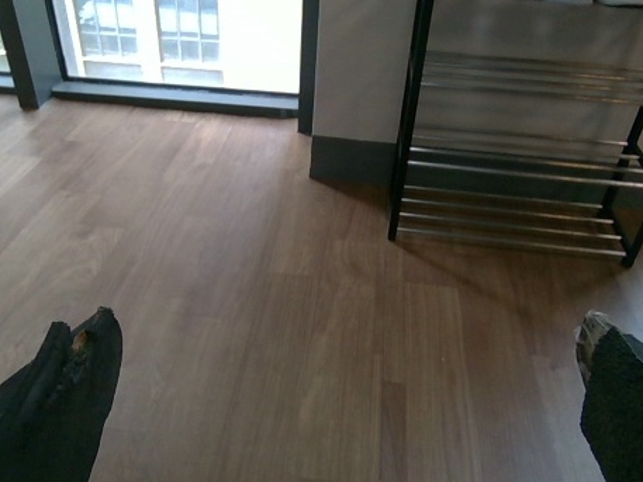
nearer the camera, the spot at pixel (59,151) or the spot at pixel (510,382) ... spot at pixel (510,382)
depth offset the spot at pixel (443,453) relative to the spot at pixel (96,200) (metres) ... -0.44
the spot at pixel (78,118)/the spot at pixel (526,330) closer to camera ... spot at pixel (526,330)
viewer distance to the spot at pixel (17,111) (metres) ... 1.57
